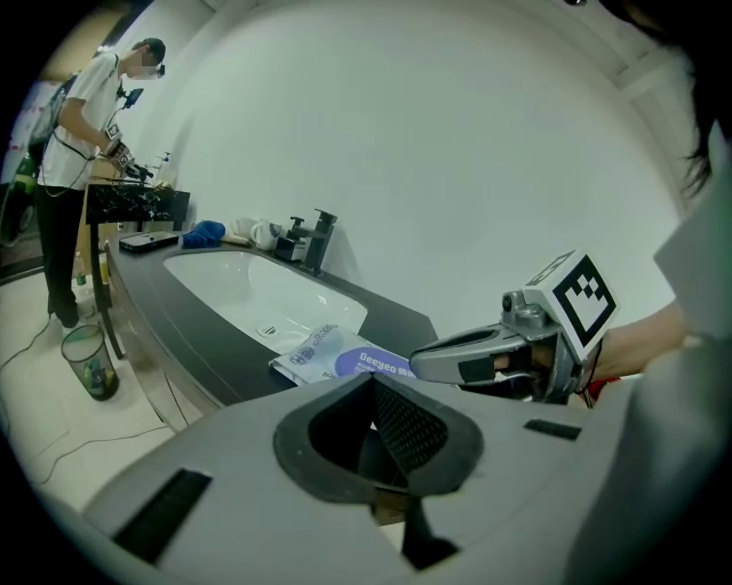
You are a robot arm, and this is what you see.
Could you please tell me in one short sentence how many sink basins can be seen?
There is one sink basin in view.
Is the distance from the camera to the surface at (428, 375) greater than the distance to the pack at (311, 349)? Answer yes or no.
No
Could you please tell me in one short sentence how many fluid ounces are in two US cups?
Two US cups contain 16 US fluid ounces.
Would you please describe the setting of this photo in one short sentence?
It is an indoor washing area with a white sink set in a dark countertop against a plain white wall.
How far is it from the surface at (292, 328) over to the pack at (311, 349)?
Close to 310 millimetres.
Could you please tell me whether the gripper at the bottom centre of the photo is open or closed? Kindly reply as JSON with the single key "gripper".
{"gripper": "open"}
